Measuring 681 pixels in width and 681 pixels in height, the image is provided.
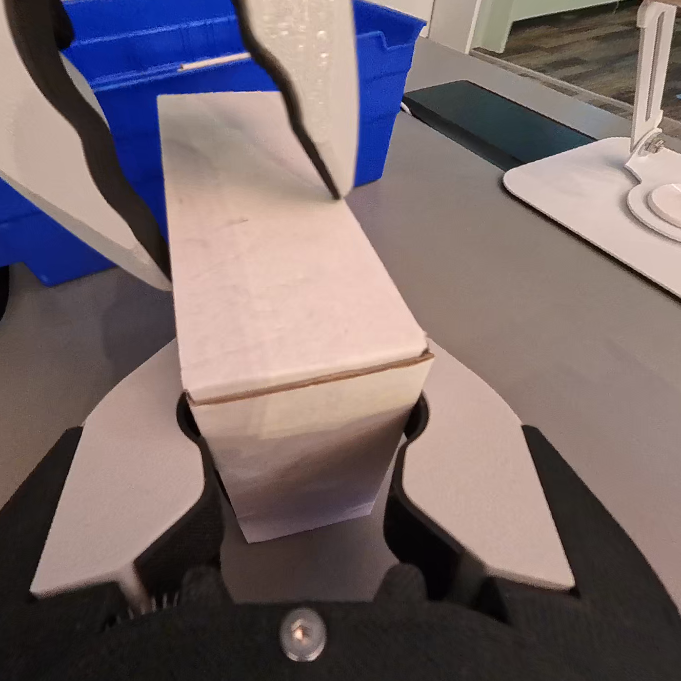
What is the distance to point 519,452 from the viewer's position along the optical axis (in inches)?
3.34

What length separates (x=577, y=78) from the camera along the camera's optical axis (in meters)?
2.751

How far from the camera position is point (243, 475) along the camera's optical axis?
0.101 m

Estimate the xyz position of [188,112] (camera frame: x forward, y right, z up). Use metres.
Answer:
(0.147, -0.057, 0.084)

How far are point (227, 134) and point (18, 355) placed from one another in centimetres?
17.6

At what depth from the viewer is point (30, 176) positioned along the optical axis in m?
0.085

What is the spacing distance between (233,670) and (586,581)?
5.3cm

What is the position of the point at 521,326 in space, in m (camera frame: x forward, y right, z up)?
(0.235, 0.102, 0.007)

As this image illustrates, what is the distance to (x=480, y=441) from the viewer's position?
0.286ft

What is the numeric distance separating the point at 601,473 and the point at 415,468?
14.4cm

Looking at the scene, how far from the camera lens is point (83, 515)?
0.064m

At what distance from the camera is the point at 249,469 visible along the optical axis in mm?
99

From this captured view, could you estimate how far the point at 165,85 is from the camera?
19.8cm

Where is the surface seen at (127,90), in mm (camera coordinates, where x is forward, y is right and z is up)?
(190, -104, 120)

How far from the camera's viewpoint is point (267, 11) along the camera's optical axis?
84 mm
